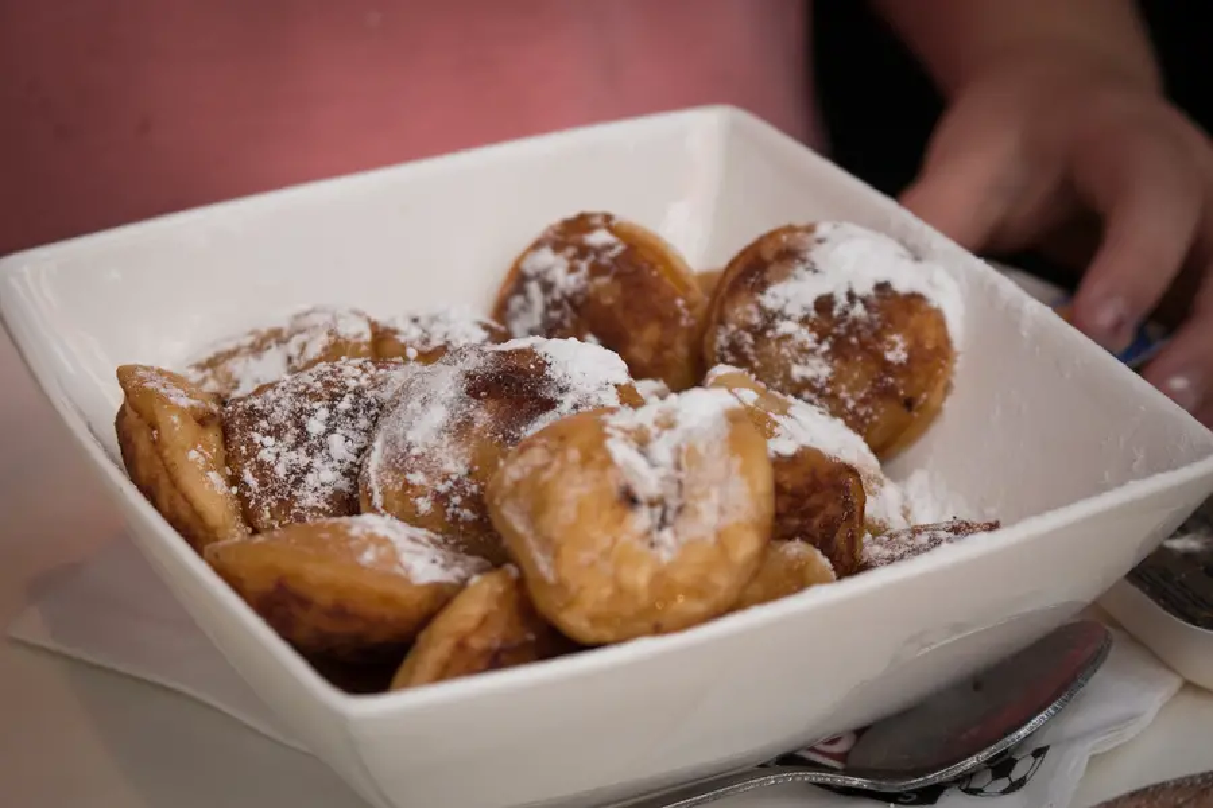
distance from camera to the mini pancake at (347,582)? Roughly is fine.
Approx. 11in
